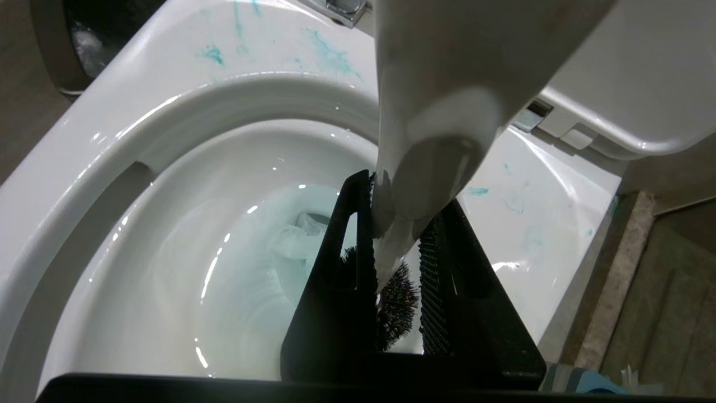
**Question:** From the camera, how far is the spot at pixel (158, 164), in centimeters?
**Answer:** 30.8 cm

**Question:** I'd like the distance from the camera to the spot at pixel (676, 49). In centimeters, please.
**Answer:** 20.3 cm

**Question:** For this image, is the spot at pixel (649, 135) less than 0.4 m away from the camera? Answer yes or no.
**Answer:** Yes

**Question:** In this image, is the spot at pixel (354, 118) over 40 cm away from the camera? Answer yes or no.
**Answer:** No

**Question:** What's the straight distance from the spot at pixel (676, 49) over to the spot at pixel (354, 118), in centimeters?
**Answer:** 22.3 cm

